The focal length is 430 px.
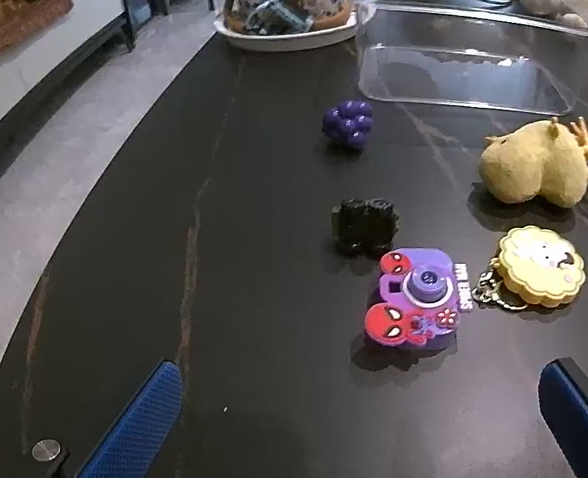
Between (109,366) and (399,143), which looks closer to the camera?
(109,366)

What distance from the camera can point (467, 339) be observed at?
0.20 metres

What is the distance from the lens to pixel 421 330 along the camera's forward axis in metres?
0.19

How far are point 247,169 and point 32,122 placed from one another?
1.42m

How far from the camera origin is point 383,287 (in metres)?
0.21

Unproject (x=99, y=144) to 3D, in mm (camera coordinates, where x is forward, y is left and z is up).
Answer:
(1142, 577, 270)

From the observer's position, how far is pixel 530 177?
0.788 feet

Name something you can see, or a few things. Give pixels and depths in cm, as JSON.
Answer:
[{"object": "dark table", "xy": [218, 379], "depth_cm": 20.5}]

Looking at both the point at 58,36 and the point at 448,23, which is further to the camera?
the point at 58,36

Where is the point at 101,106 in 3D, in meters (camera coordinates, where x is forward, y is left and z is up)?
(1.309, 0.673, 0.443)

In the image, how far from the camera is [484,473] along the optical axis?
0.511 ft

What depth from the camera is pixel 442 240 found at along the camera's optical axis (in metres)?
0.25

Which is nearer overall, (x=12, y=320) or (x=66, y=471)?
(x=66, y=471)

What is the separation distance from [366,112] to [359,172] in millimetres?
47

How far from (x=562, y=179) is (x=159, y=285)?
0.865 ft

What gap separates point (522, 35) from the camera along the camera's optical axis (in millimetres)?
288

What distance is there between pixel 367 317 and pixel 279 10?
1.205 feet

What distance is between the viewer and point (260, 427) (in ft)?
0.61
